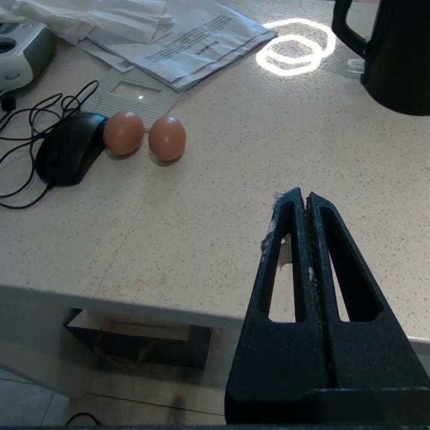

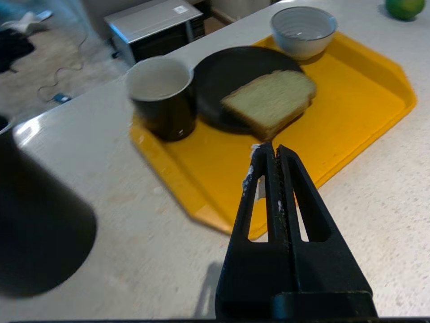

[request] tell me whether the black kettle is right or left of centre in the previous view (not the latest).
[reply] Right
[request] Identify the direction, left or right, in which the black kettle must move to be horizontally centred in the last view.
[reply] Right
